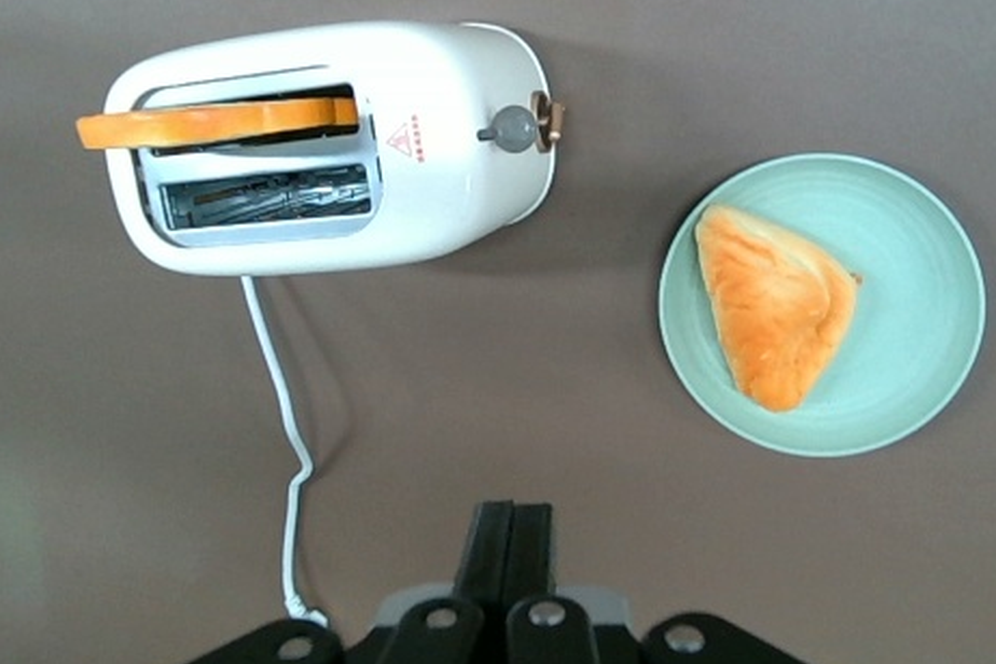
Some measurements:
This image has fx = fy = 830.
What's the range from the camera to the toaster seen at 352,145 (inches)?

In camera coordinates, the toaster seen at 352,145 has a depth of 17.0 in.

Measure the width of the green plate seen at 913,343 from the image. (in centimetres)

The span of the green plate seen at 913,343 from edge to edge is 20.1 cm.

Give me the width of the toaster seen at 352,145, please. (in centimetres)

The real-world width of the toaster seen at 352,145 is close to 12.7 cm.

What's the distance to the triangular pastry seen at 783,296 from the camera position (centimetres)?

The triangular pastry seen at 783,296 is at a depth of 50.3 cm.

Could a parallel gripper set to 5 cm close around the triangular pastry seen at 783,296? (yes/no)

no

